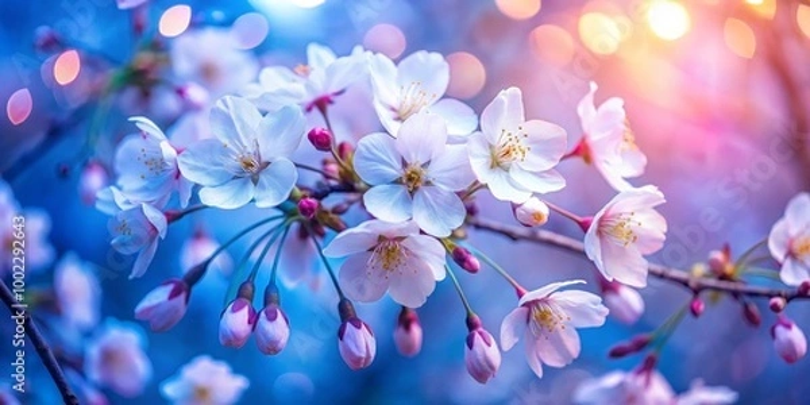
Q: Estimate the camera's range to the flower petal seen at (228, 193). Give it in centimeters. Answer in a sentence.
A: The depth of the flower petal seen at (228, 193) is 34.5cm.
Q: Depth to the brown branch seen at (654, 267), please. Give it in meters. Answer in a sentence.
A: Relative to the camera, the brown branch seen at (654, 267) sits at a depth of 0.391m.
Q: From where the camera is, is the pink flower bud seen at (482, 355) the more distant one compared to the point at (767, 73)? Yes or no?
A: No.
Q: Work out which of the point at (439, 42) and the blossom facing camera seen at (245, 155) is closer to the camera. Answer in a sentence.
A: Looking at the point at (439, 42) and the blossom facing camera seen at (245, 155), the camera sits closer to the blossom facing camera seen at (245, 155).
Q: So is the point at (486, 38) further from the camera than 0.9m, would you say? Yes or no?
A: No.
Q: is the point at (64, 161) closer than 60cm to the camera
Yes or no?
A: Yes.
